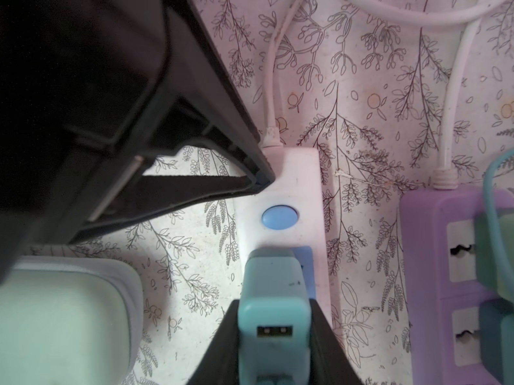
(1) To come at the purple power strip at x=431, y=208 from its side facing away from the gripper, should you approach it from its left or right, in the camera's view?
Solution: right
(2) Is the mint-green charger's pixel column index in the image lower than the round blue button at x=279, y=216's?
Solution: yes
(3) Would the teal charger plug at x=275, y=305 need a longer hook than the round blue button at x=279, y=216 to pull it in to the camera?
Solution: no
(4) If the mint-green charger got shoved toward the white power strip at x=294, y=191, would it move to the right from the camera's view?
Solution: yes
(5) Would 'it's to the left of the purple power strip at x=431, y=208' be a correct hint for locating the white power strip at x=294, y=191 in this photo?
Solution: yes
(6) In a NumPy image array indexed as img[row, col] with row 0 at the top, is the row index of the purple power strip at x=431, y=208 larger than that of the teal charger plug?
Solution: no
